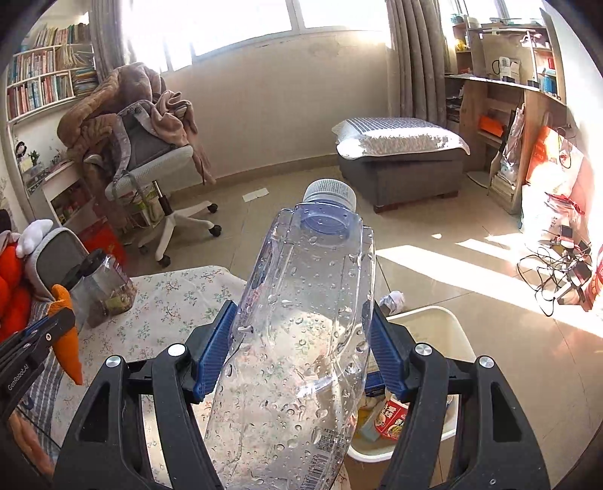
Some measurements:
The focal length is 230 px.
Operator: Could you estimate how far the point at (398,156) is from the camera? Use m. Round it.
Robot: 0.9 metres, roughly.
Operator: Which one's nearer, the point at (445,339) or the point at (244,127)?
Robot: That's the point at (445,339).
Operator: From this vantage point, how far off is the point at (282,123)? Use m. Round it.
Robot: Maybe 1.5 metres.
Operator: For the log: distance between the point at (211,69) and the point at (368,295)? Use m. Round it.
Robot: 1.8 metres or so.
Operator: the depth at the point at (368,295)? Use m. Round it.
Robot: 0.1 metres.
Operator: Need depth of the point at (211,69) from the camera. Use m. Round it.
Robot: 1.2 metres, roughly.
